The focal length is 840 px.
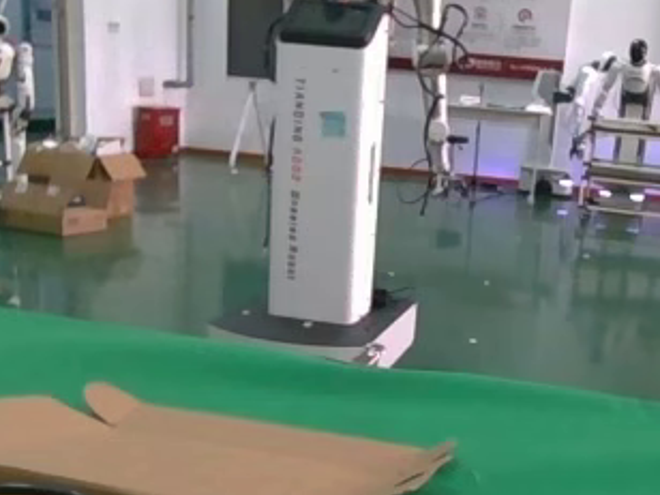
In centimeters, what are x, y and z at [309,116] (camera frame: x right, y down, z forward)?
(-5.2, -38.5, 259.6)

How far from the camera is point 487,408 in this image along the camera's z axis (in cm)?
72.2

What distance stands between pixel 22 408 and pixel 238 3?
6.690 meters

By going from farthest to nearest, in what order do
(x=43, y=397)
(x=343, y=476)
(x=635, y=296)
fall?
(x=635, y=296)
(x=43, y=397)
(x=343, y=476)

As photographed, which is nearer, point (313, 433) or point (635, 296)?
point (313, 433)

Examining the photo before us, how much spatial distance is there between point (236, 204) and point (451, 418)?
537.2 cm

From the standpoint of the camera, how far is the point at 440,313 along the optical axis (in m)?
3.775

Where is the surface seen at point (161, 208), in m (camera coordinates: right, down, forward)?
(-1.073, -0.238, 5.772)

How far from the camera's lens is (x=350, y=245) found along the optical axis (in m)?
2.636

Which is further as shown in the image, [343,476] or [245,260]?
[245,260]

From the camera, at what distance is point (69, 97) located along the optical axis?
669.2 centimetres

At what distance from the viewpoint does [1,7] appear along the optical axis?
6.170 m

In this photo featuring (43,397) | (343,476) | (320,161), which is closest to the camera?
(343,476)

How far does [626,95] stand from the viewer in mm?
5936

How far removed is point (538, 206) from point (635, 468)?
227.60 inches

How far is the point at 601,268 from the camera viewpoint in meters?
4.622

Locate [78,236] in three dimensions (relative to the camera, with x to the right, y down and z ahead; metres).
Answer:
(-1.387, -0.046, 5.007)

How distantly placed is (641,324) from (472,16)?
3.586m

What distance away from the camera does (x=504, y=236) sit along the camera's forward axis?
5243mm

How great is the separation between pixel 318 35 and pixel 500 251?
263.5 centimetres

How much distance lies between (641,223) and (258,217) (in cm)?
266.9

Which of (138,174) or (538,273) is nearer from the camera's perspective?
(538,273)

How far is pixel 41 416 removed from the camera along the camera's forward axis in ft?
2.093
